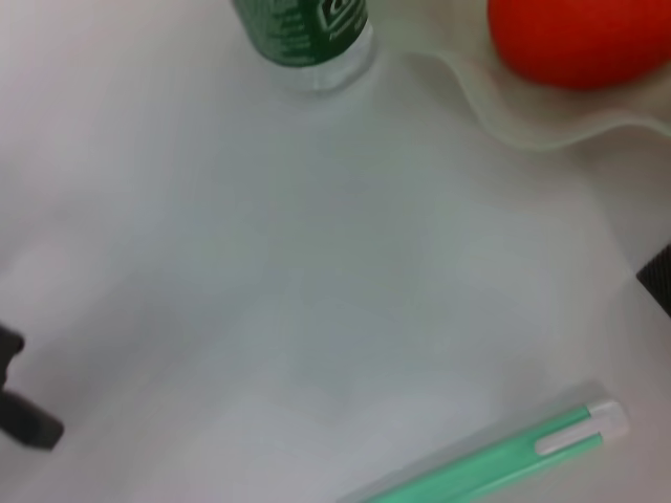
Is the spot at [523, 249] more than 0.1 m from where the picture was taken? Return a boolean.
true
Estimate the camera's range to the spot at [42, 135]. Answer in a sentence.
The range from the camera to the spot at [42, 135] is 0.339 m.
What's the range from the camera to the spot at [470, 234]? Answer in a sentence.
The spot at [470, 234] has a depth from the camera of 0.285 m.
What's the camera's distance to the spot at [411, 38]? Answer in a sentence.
From the lens, the spot at [411, 38] is about 0.317 m away.
